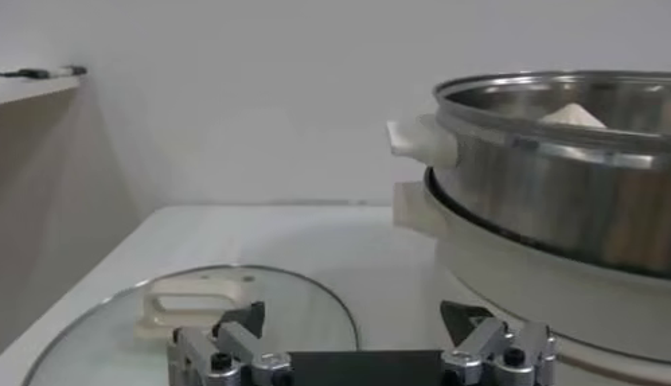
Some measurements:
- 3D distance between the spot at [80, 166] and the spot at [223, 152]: 24.4 centimetres
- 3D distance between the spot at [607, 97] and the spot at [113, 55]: 64.2 centimetres
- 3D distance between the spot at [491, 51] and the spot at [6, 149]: 77.0 centimetres
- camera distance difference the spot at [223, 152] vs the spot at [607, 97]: 26.8 centimetres
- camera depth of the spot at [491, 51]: 61.7 centimetres
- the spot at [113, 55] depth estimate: 65.3 centimetres
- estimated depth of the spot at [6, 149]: 71.1 centimetres
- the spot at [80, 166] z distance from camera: 71.7 centimetres
